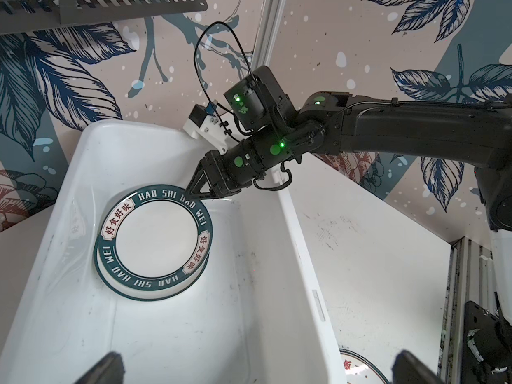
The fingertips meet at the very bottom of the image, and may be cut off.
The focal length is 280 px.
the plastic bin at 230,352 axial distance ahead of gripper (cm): 21.9
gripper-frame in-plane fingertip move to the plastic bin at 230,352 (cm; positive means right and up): -3.6, -28.3
